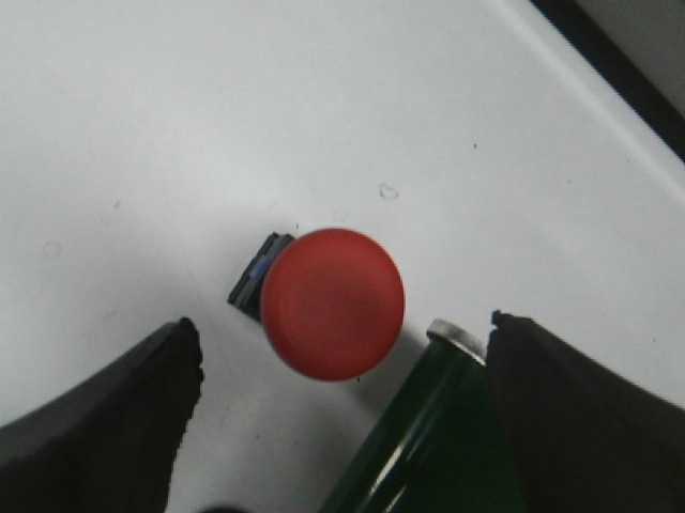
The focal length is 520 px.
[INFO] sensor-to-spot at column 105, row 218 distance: 19.0 cm
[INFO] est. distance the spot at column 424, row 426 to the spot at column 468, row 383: 1.8 cm
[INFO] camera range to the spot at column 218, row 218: 20.1 cm
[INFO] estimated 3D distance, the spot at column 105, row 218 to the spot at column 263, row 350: 7.6 cm
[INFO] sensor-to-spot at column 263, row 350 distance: 20.3 cm
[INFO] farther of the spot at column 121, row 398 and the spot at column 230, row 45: the spot at column 230, row 45
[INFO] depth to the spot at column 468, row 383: 15.0 cm
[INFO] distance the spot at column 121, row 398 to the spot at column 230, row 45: 16.0 cm
